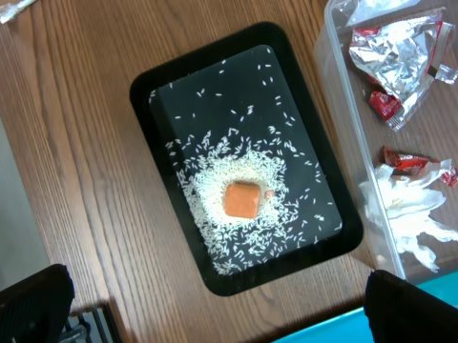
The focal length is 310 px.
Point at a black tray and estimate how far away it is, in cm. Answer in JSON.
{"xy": [263, 33], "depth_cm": 36.6}
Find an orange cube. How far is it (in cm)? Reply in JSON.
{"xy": [242, 194], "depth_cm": 35.6}
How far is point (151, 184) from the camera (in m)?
0.39
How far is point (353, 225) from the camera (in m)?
0.36
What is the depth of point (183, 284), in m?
0.39
